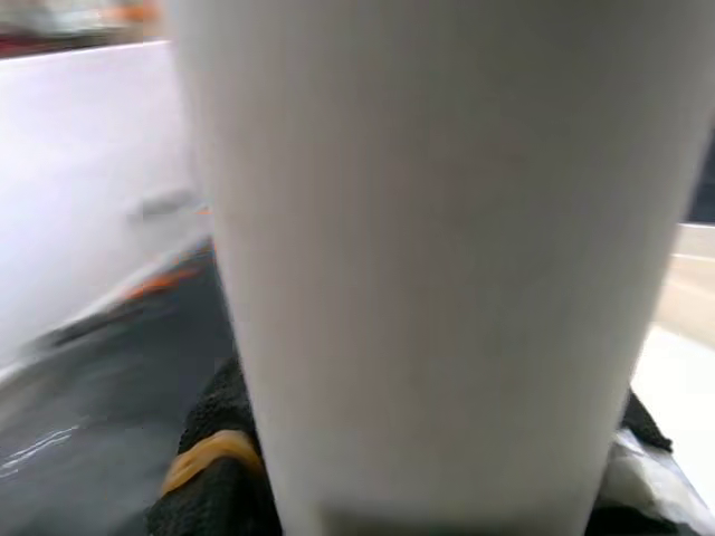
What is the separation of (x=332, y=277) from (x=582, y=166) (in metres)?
0.028

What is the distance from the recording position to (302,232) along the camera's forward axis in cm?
4.9

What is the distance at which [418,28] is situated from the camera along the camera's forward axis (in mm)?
41

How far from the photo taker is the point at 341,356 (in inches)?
2.11

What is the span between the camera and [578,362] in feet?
0.180

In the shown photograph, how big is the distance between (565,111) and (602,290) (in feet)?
0.069

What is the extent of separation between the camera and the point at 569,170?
0.045 m

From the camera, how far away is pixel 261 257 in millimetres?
53

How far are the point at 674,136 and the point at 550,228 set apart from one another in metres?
0.016

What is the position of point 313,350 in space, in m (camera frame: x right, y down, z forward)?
(-0.006, 0.011, 0.055)

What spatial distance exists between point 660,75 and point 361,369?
0.043 m

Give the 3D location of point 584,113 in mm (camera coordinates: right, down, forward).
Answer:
(22, -14, 44)

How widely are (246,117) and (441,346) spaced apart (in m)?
0.033

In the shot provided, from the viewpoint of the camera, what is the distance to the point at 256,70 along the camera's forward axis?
0.044 meters

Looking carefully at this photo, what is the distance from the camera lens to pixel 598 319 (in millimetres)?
53

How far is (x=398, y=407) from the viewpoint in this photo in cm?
5.5

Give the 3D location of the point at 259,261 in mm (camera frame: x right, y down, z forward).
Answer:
(-12, 0, 53)
